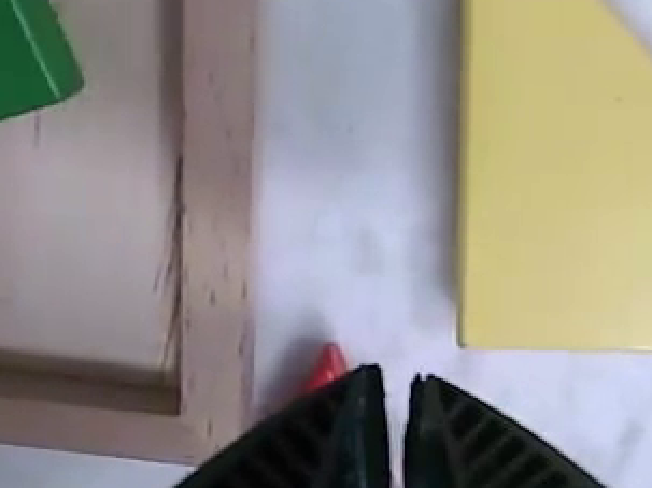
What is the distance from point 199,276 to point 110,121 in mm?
26

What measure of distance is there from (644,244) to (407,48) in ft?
0.147

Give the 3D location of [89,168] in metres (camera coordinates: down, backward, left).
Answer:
(-0.011, -0.152, 0.035)

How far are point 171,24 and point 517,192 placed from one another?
5.5 centimetres

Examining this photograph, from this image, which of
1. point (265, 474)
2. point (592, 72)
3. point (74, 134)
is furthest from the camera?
point (74, 134)

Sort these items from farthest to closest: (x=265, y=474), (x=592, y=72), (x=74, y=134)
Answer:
(x=74, y=134), (x=592, y=72), (x=265, y=474)

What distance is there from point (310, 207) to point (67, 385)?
5.0 cm

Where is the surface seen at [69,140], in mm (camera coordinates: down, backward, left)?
(-15, -151, 38)

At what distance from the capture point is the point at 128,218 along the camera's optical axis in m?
0.154

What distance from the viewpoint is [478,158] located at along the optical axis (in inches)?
5.36

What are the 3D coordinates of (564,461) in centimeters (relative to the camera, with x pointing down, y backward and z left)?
(2.5, -10.9, -2.8)

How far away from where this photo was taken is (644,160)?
13.3 centimetres

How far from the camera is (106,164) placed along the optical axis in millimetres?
152

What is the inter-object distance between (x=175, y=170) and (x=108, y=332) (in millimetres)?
30

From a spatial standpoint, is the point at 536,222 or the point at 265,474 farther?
the point at 536,222

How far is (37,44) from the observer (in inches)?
5.45

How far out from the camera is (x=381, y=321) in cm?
15.7

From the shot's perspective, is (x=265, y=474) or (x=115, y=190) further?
(x=115, y=190)

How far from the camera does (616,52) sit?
0.424ft

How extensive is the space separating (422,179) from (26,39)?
0.058m

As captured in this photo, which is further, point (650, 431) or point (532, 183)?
point (650, 431)

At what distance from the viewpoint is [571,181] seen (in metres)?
0.135

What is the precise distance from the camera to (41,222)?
15.7 centimetres
